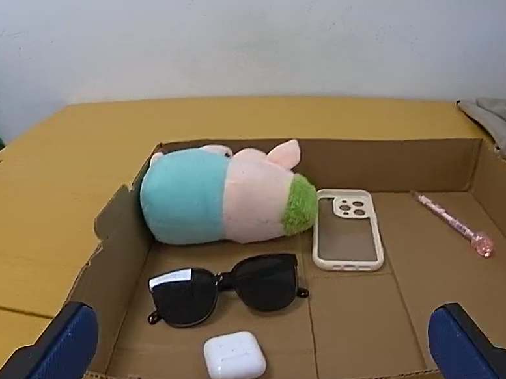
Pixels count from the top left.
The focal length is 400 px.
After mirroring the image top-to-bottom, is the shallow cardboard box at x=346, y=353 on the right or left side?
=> right
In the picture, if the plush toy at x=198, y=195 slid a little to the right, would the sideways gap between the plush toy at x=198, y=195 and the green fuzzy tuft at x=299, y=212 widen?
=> no
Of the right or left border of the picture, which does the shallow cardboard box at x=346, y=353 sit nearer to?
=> right
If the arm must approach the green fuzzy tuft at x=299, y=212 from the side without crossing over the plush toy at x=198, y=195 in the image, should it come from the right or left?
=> right
